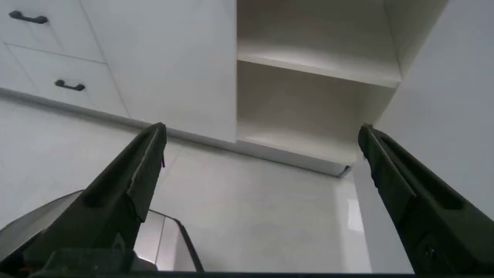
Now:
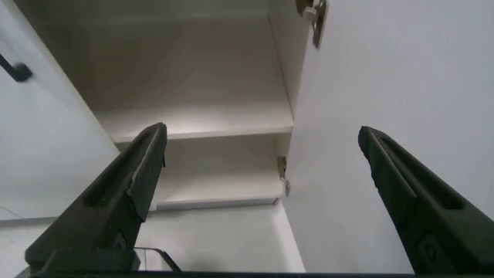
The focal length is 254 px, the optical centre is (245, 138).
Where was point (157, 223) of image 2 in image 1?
[227, 162]
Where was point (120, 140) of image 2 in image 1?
[242, 59]
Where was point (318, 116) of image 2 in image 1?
[445, 53]
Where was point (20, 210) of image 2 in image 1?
[133, 111]
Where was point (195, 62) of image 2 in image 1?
[313, 21]
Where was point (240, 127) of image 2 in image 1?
[350, 71]
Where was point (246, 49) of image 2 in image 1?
[360, 21]
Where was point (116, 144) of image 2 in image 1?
[238, 61]
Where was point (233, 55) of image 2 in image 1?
[348, 23]
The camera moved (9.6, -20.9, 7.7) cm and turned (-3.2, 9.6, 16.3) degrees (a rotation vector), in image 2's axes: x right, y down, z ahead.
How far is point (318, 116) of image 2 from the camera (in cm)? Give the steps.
Same point in image 1: (445, 53)
Lens distortion: small
Without the rotation = (445, 53) rotated by (3.2, -9.6, -16.3) degrees = (358, 3)
Disparity in y = 3 - 116 = -113 px
Pixels from centre = 3 - 138 = -135 px
Depth = (focal length * move down - pixels from centre * move ahead) / disparity = (254 * (-20.9) - (-135) * 7.7) / (-113) = (-5308.6 - (-1039.5)) / (-113) = -4269.1 / (-113) = 37.8 cm
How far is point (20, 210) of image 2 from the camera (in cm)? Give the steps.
Same point in image 1: (133, 111)
Lens distortion: small
Without the rotation = (133, 111) rotated by (3.2, -9.6, -16.3) degrees = (72, 136)
Disparity in y = 136 - 210 = -74 px
Pixels from centre = 136 - 138 = -2 px
Depth = (focal length * move down - pixels from centre * move ahead) / disparity = (254 * (-20.9) - (-2) * 7.7) / (-74) = (-5308.6 - (-15.4)) / (-74) = -5293.2 / (-74) = 71.5 cm
